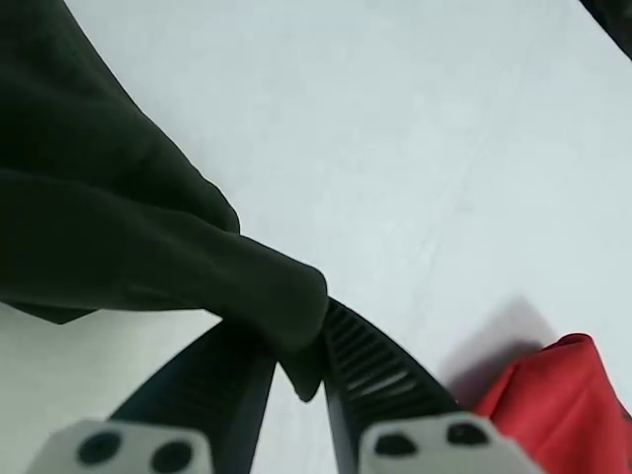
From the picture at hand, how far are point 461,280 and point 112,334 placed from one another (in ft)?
0.531

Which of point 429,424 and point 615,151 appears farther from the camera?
point 615,151

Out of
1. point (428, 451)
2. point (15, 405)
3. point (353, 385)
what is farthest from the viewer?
point (15, 405)

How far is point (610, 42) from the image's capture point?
0.301 meters

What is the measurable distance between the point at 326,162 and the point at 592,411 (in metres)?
0.171

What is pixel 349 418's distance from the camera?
0.276 feet

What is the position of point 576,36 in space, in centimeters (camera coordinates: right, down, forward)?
(16.9, -12.4, 28.6)

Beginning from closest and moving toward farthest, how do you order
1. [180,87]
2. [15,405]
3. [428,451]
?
1. [428,451]
2. [15,405]
3. [180,87]

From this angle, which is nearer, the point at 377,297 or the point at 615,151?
the point at 377,297

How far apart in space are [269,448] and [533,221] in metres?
0.184

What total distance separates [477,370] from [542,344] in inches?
1.90

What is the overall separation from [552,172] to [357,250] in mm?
140

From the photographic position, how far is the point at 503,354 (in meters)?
0.233

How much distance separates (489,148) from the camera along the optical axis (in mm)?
245

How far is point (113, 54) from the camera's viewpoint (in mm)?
172

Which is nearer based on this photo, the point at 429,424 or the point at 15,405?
the point at 429,424

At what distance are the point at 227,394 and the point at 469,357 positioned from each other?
0.166 metres

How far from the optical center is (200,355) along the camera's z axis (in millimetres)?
103

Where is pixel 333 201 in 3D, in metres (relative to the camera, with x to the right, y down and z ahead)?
(0.010, -0.013, 0.202)

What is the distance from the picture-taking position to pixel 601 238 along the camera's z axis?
0.902 ft

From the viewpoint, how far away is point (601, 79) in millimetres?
292

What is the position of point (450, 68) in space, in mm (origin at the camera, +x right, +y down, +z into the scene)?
(75, -86, 240)

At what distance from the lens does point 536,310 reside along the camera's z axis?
0.246m
